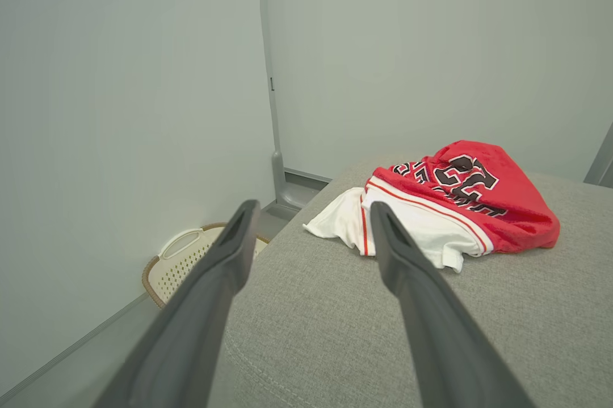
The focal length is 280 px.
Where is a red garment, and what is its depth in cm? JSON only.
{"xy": [469, 179], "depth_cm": 36.1}
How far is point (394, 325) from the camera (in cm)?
24.9
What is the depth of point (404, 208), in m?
0.322
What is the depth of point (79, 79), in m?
0.416
